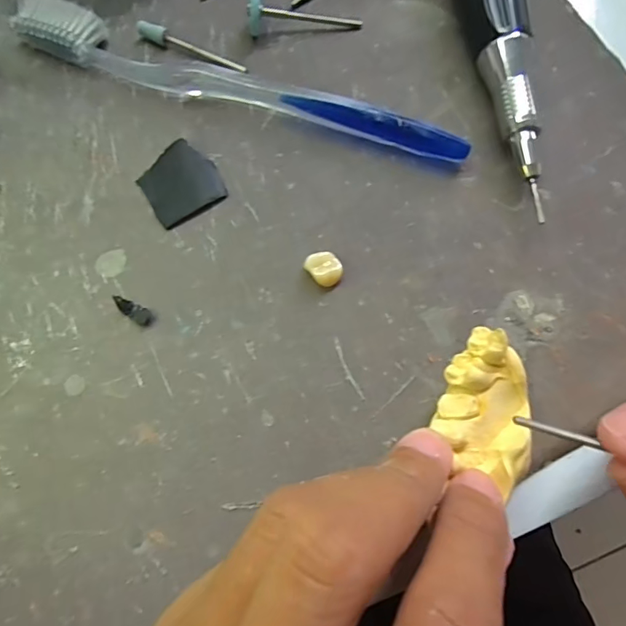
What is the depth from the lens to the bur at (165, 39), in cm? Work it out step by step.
Opposite edges: (136, 26), (247, 71)
Physical size across the line of sight ≈ 4.9 cm
Apparent size = sqrt((247 - 136)^2 + (71 - 26)^2) = 120 px
Focal length ≈ 450 px
Distance = focal length * physical size / apparent size = 450 * 4.9 / 120 = 18.4 cm
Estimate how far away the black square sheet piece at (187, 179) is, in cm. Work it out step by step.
Opposite edges: (147, 201), (213, 162)
Physical size across the line of sight ≈ 2.8 cm
Apparent size = sqrt((213 - 147)^2 + (201 - 162)^2) = 77 px
Distance = focal length * physical size / apparent size = 450 * 2.8 / 77 = 16.4 cm
